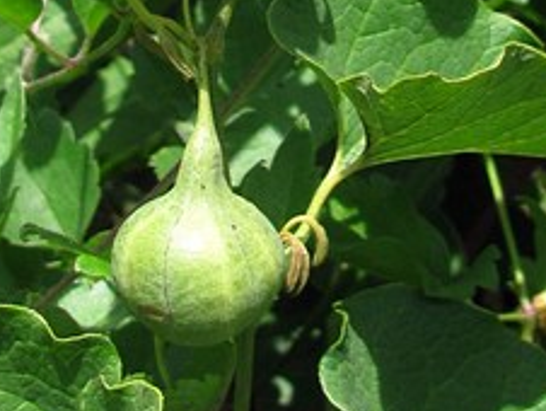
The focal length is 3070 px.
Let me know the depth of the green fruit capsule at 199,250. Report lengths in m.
0.405m
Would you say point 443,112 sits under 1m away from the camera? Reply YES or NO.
YES
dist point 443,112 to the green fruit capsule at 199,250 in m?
0.042m
